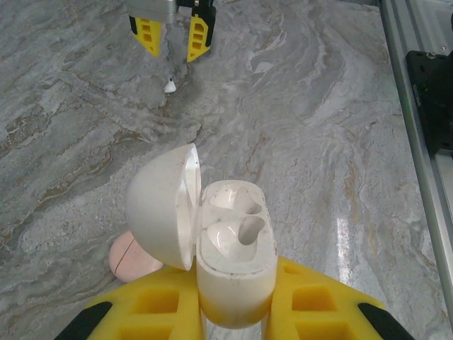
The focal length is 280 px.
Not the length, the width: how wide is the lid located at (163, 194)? 1.9 centimeters
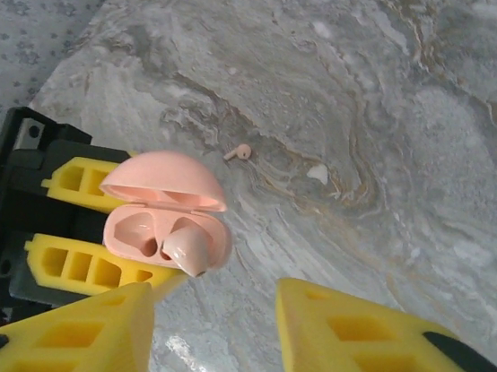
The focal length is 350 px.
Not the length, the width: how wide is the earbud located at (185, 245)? 1.6 centimeters
